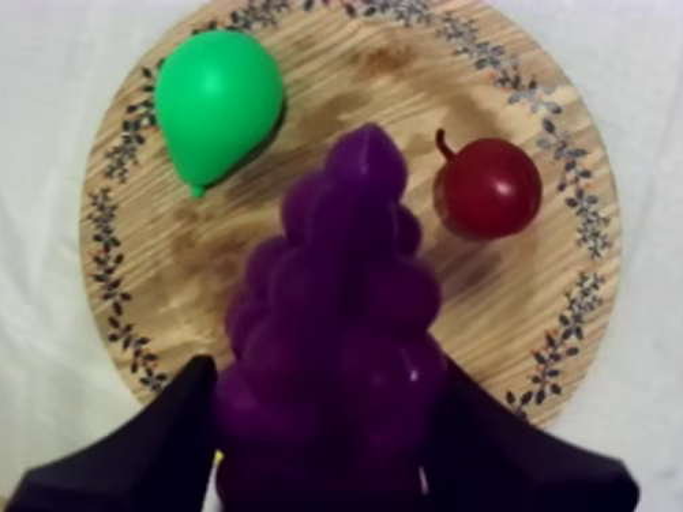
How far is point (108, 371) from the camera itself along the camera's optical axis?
336 mm

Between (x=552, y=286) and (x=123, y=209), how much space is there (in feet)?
0.86

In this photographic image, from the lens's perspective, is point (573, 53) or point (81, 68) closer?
point (573, 53)

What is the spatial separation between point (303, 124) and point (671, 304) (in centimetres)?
25.0

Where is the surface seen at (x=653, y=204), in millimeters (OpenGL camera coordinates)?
(186, 30, -273)

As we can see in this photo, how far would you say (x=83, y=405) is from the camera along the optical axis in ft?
1.13

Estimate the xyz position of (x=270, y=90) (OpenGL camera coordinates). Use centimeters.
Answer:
(-3.4, 8.1, -24.9)

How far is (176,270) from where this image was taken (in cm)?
31.5

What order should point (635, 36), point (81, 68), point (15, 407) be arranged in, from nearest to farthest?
point (635, 36), point (81, 68), point (15, 407)

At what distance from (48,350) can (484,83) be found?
0.34 metres

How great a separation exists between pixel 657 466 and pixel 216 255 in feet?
1.08

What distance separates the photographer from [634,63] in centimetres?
26.2

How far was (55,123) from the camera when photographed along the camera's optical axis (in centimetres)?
31.5

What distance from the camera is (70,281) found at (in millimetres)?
330

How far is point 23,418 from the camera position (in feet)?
1.17

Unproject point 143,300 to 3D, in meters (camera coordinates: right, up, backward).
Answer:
(-0.125, -0.028, -0.317)

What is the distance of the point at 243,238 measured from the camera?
0.31 meters

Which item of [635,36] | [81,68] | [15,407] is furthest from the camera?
[15,407]

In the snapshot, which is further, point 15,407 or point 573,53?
point 15,407

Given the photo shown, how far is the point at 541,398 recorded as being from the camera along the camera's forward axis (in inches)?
11.35

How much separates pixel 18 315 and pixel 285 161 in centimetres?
23.6

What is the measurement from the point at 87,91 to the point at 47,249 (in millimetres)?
115

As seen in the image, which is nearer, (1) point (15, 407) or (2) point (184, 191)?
(2) point (184, 191)
